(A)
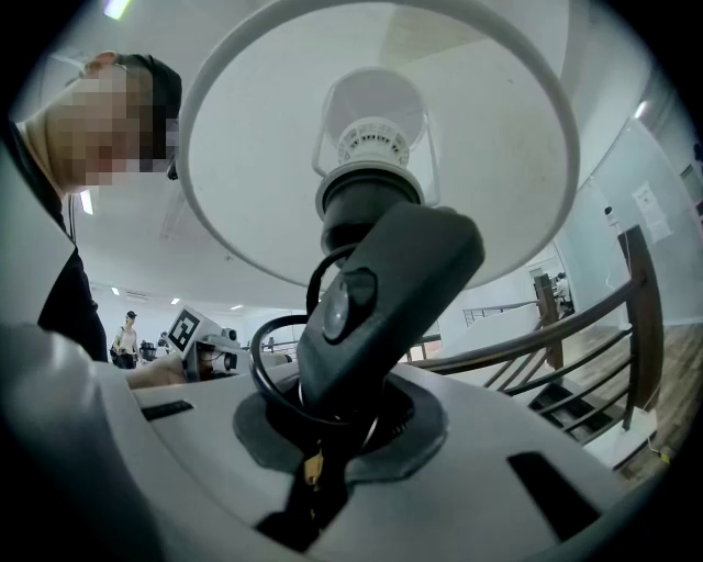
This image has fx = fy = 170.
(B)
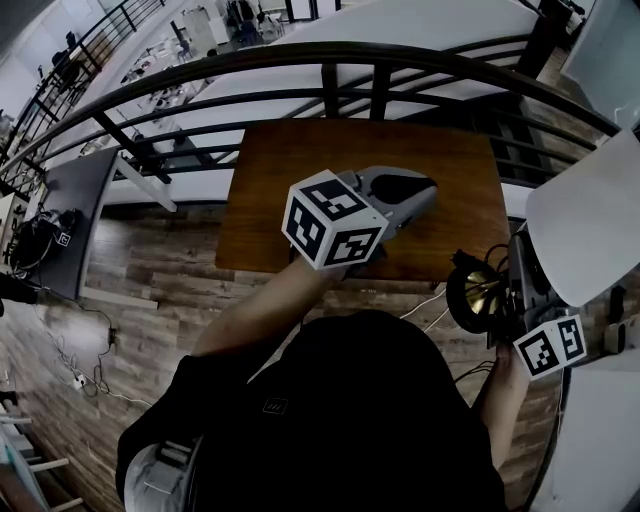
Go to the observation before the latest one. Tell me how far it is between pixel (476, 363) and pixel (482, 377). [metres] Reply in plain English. Straight line: 1.88 m.
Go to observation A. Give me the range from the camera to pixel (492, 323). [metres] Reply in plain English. Around 1.75 m.
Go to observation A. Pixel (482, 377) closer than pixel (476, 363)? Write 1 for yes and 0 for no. 0
